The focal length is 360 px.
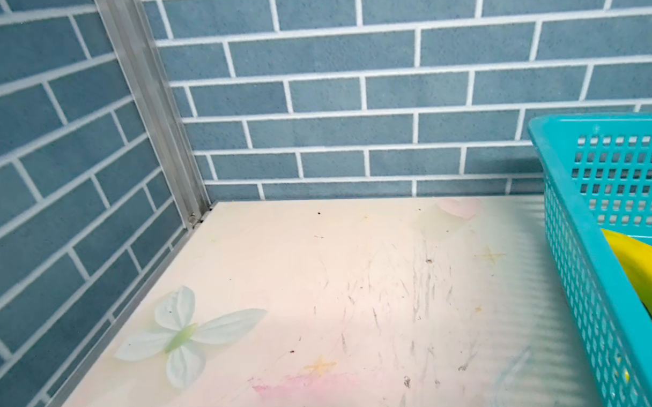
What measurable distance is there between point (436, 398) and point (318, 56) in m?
0.363

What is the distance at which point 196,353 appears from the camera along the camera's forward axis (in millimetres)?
296

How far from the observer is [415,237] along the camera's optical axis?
0.384 m

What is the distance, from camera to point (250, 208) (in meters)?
0.484

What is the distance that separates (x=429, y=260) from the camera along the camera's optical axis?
1.144 feet

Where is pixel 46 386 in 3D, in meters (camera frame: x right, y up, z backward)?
(-0.245, -0.153, -0.329)

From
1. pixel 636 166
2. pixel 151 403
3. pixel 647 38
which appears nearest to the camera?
pixel 151 403

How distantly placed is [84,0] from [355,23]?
0.893ft

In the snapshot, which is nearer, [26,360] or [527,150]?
[26,360]

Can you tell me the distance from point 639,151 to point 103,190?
536 mm

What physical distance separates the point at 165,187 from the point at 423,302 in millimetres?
366

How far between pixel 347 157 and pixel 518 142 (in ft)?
0.712

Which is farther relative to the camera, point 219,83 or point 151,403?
point 219,83

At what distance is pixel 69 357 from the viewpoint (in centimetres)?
35.2

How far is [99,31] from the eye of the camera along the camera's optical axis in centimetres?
43.6

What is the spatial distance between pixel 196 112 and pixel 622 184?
1.624ft

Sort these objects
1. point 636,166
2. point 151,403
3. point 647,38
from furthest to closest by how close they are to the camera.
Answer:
point 647,38 > point 636,166 > point 151,403

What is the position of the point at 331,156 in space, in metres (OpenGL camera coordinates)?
(0.010, 0.055, -0.495)

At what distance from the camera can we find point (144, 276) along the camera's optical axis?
455mm

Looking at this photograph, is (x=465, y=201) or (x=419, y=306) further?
(x=465, y=201)

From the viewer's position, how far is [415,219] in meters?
0.409

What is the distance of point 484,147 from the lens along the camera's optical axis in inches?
17.65

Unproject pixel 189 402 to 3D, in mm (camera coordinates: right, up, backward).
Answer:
(-98, -136, -257)
